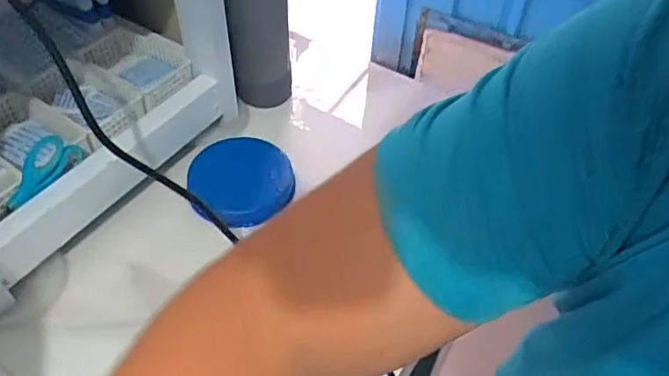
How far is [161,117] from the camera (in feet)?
2.056

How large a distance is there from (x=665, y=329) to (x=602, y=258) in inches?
1.40

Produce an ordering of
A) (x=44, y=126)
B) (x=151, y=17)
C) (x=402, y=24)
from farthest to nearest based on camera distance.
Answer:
(x=402, y=24) > (x=151, y=17) > (x=44, y=126)

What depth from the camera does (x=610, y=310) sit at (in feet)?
0.794

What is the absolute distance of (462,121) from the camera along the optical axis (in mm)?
268

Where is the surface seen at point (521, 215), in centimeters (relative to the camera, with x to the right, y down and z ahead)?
(8.0, 1.2, 24.9)

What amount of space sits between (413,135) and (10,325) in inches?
18.91

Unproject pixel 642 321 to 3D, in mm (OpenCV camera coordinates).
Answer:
(120, 52, 225)

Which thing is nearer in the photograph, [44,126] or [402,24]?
[44,126]

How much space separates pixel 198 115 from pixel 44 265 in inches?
8.93

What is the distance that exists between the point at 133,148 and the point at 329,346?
0.416m

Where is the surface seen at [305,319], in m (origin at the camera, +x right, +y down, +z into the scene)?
(-0.013, 0.059, 0.261)

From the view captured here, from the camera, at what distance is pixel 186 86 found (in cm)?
65.6

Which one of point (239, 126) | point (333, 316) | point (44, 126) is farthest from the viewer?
point (239, 126)

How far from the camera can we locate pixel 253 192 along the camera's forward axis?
0.639m

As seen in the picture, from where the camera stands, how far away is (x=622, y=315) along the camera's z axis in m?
0.235

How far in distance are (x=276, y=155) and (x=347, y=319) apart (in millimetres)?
437

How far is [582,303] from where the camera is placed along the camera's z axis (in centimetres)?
26.1

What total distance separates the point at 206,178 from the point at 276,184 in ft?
0.264

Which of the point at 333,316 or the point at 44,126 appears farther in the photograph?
the point at 44,126

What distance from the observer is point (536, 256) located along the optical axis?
250 mm

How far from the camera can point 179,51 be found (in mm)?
697

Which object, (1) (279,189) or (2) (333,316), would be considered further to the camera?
(1) (279,189)
